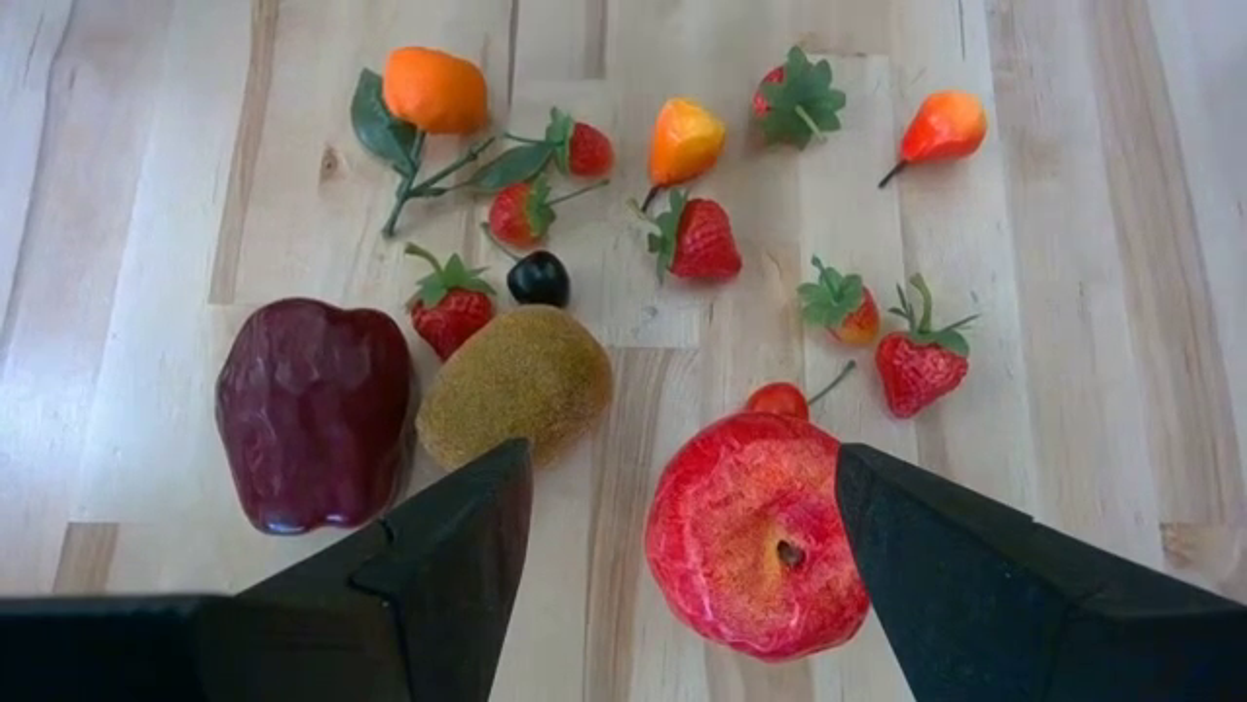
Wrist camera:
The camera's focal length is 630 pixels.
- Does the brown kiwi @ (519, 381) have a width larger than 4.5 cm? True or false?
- True
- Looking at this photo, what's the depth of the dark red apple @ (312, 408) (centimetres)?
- 20.7 cm
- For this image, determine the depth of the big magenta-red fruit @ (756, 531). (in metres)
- 0.184 m
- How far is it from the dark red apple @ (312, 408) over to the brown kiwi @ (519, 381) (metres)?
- 0.068 m
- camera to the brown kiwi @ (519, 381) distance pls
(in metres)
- 0.212 m
